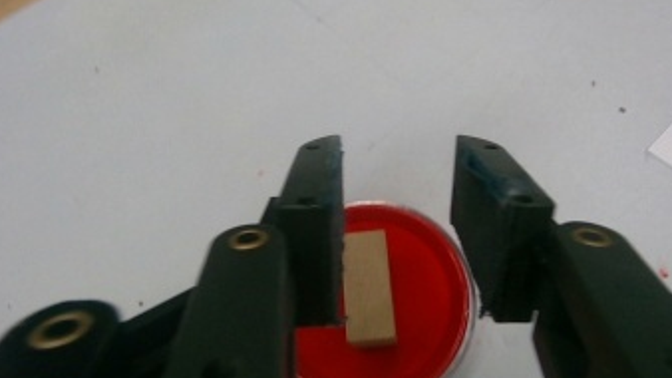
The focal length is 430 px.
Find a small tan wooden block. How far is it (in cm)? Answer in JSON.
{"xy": [368, 297], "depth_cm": 13.8}
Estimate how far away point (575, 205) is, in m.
0.180
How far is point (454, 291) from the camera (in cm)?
15.8
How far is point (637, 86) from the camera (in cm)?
20.0
